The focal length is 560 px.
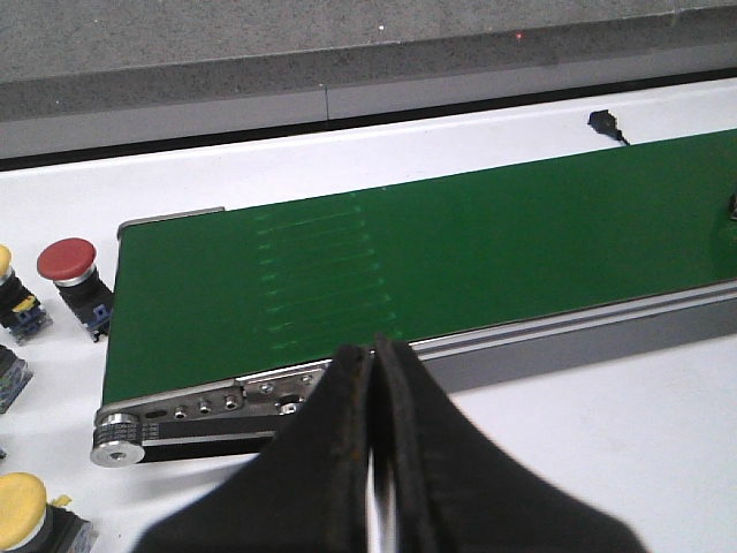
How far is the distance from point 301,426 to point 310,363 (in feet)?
0.858

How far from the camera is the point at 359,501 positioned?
0.073 meters

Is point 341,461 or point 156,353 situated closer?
point 341,461

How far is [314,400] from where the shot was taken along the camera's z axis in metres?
0.091

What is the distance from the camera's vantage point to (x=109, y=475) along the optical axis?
365 mm

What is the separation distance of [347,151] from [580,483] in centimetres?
37.8

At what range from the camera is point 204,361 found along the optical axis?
1.120ft

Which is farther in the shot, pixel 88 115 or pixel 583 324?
pixel 88 115

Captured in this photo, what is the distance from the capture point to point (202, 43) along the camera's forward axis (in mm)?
558

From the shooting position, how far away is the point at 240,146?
0.602 meters

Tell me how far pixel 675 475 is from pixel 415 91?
16.78 inches

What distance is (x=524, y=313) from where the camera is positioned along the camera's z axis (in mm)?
360

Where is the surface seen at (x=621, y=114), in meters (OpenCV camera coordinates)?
(0.278, -0.151, 0.629)

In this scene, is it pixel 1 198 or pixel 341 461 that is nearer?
pixel 341 461

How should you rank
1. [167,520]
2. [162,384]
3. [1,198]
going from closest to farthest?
[167,520] < [162,384] < [1,198]

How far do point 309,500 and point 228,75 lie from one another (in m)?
0.543

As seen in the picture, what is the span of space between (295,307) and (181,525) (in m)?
0.311

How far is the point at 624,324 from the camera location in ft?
1.247

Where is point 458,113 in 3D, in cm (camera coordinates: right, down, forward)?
(10.1, -15.5, 64.0)

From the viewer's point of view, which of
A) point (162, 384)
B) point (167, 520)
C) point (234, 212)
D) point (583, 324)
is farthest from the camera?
point (234, 212)

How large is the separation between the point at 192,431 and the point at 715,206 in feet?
1.296

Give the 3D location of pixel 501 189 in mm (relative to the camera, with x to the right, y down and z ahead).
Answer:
(103, -48, 443)

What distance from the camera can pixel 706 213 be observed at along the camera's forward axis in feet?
1.373
